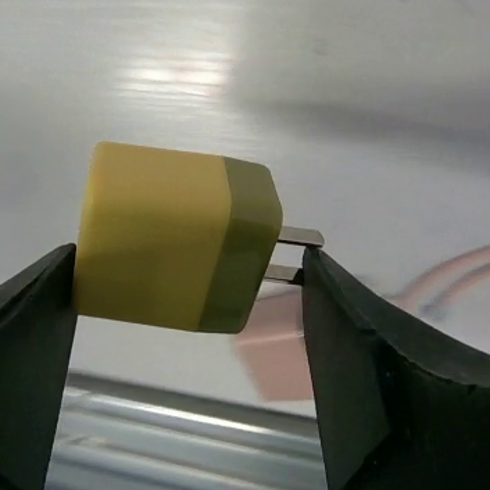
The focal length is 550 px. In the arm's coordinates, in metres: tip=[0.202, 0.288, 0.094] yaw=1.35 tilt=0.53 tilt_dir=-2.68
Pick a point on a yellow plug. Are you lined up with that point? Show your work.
Yellow plug: pixel (181, 226)
Spot straight below the gripper: (190, 260)
Gap right in the picture ≈ 0.007 m
Gap up in the picture ≈ 0.022 m
Picture right, in the arm's axes = (cos(yaw), sin(yaw)) = (cos(1.35), sin(1.35)) = (0.219, 0.976)
Picture up, in the arm's axes = (-sin(yaw), cos(yaw)) = (-0.976, 0.219)
Move = gap right × picture right + gap up × picture up = 0.007 × (0.219, 0.976) + 0.022 × (-0.976, 0.219) = (-0.020, 0.012) m
Goal = tip + move = (0.202, 0.288) + (-0.020, 0.012) = (0.182, 0.300) m
Distance to move = √((-0.020)² + 0.012²) = 0.023 m
Lined up (within 0.02 m)? 0.023 ≥ 0.02, so no
